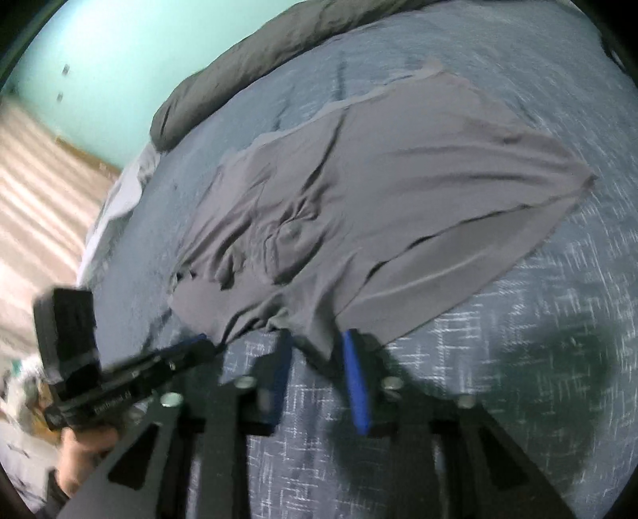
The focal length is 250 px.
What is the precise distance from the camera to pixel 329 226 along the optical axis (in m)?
0.174

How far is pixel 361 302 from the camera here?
13.6cm

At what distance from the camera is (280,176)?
24.1 cm

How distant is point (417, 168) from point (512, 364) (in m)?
0.137

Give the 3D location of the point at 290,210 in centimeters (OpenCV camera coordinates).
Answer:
(-2.4, -5.5, 20.5)

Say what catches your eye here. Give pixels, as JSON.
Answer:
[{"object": "turquoise wall", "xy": [119, 59]}]

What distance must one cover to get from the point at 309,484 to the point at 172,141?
128.8 cm

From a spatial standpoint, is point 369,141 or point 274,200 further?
point 274,200

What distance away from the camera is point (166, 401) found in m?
0.064

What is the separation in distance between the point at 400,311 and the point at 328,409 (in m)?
0.065

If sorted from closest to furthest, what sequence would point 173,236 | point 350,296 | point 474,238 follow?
point 474,238, point 350,296, point 173,236

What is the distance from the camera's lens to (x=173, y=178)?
1.912 feet

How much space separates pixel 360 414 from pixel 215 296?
0.608ft

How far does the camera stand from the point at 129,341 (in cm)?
33.5

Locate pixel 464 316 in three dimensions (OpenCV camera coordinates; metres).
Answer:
(0.070, 0.020, 0.102)

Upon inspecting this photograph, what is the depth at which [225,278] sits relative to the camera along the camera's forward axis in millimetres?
220

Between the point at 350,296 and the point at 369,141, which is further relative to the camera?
the point at 369,141

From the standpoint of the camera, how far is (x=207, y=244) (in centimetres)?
27.1
